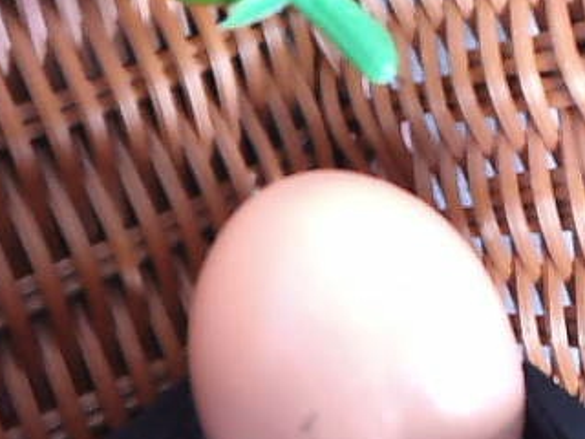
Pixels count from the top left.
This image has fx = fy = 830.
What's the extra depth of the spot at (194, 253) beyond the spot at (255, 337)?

34mm

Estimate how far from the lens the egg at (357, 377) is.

94mm

